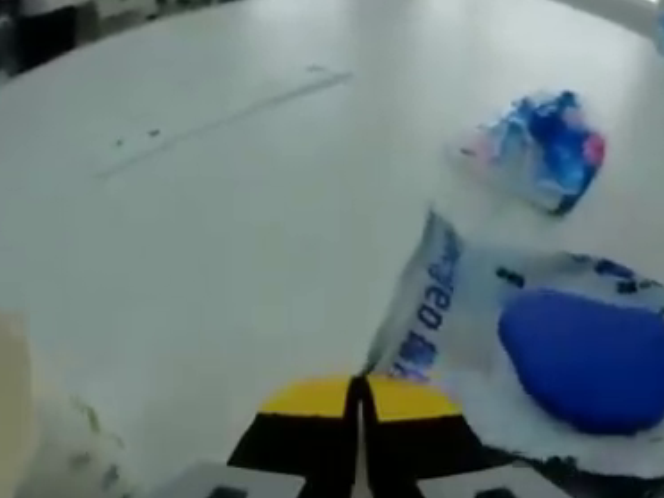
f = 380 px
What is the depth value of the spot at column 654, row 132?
32.3 cm.
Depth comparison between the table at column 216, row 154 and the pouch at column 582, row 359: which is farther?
The table.
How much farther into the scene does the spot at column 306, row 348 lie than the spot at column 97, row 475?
8.1 cm.
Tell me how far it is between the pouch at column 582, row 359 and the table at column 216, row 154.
26.6 cm.
